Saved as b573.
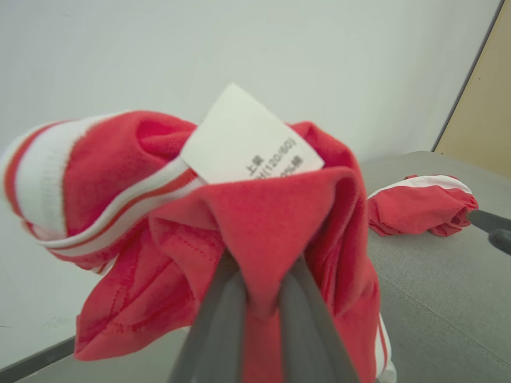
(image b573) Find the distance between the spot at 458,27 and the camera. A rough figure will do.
95cm, roughly.
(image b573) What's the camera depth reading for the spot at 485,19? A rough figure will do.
I'd estimate 112cm.
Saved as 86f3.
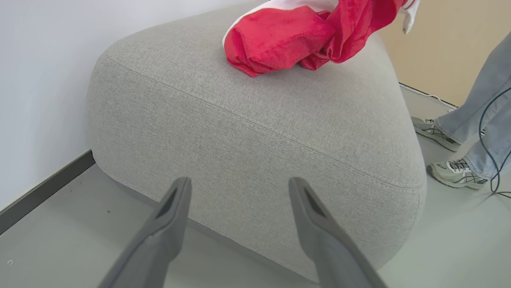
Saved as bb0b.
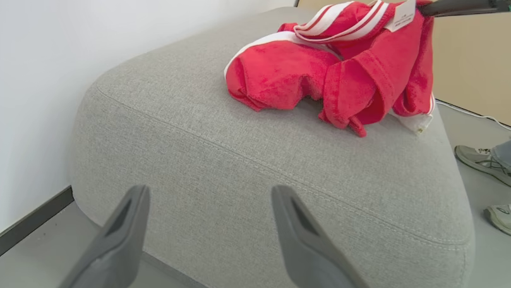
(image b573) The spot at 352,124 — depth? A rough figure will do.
About 78cm from the camera.
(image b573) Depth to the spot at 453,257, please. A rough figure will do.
I'd estimate 40cm.
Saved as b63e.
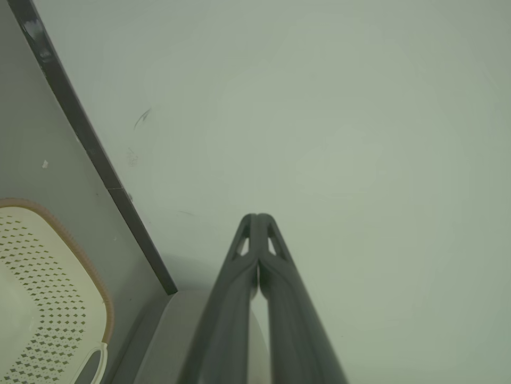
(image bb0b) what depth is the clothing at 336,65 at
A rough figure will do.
Its depth is about 35cm.
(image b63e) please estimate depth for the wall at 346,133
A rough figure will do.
It's about 49cm away.
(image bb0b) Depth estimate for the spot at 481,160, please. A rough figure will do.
Around 117cm.
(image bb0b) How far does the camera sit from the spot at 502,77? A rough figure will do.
It's roughly 149cm from the lens.
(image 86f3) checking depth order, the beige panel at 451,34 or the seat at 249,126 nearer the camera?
the seat
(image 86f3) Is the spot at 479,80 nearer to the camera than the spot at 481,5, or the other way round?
It looks like the spot at 479,80 is nearer.
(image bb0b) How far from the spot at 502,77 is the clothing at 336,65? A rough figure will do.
Close to 154cm.
